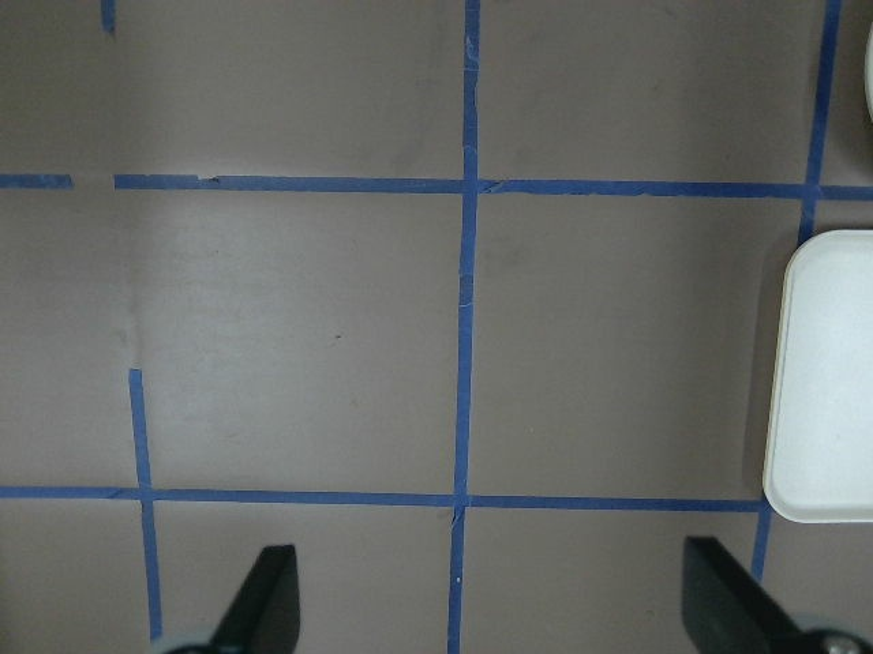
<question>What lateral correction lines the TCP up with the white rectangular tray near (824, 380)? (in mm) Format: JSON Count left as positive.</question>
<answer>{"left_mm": -272}</answer>
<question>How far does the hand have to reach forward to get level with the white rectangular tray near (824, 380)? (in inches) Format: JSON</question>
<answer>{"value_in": 12}</answer>
